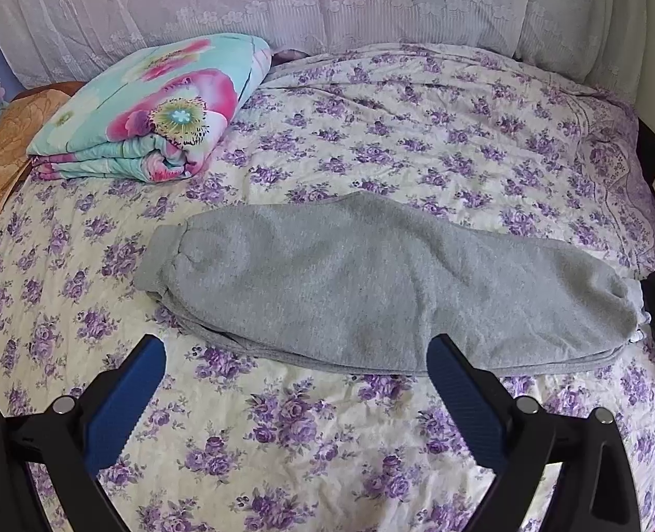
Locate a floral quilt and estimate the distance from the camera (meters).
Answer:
(154, 116), 0.369 meters

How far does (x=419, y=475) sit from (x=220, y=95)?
1.881ft

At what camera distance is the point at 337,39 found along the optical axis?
591mm

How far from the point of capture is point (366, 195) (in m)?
0.392

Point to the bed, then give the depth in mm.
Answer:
(300, 479), 231 mm

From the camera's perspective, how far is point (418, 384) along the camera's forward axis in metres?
0.287

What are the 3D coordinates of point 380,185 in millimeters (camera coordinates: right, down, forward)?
(80, -119, 459)

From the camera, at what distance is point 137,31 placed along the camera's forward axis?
53.6cm

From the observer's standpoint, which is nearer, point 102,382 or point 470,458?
point 102,382

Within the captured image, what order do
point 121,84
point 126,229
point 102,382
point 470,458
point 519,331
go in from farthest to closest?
point 121,84 → point 126,229 → point 519,331 → point 470,458 → point 102,382

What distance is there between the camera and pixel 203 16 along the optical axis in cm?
53.0

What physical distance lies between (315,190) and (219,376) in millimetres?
281

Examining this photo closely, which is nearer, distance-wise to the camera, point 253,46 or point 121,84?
point 121,84

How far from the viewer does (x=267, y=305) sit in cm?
33.0

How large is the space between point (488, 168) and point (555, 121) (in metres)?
0.235

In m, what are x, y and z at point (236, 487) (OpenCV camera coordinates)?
(-0.073, 0.197, 0.222)

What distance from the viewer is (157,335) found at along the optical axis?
0.294 m

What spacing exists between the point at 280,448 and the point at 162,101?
485mm

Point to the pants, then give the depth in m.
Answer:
(378, 282), 0.351 m

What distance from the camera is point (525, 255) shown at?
388mm
